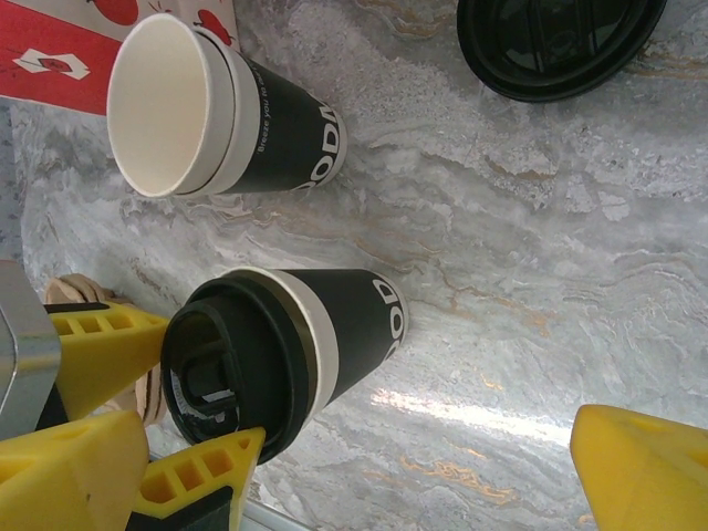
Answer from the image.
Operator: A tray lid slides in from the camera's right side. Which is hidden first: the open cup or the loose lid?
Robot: the loose lid
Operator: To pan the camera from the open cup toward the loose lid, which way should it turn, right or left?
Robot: right
